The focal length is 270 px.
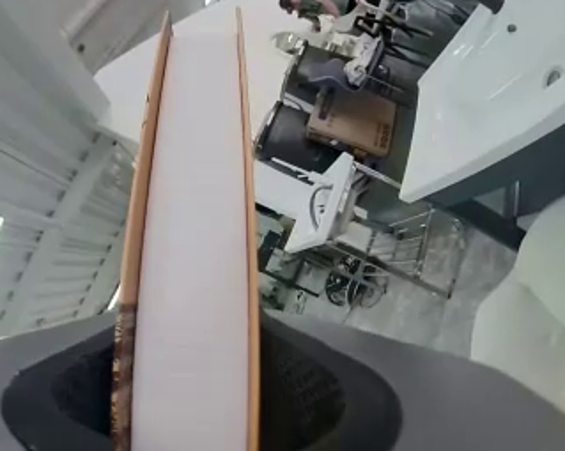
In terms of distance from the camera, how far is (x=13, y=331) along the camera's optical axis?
2017mm

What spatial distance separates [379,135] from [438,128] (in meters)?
1.590

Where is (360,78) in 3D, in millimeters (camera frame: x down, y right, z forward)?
(-998, 599, 1757)

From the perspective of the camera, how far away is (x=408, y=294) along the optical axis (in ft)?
5.660

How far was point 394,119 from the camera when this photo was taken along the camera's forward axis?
2.081 meters

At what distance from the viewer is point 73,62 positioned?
1.162m

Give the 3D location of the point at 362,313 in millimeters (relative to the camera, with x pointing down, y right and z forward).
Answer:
(673, 617, 2115)

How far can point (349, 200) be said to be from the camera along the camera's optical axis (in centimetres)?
137.1

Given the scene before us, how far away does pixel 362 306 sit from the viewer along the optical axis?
2154 mm

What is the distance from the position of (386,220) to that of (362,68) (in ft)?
3.414

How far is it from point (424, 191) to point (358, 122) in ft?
5.426

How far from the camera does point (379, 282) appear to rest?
2.062 m

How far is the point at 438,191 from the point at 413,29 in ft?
6.413

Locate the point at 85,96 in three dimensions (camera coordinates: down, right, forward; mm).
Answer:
(-918, -1388, 1421)

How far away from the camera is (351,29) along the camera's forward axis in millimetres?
1926

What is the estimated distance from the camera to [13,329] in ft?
6.642
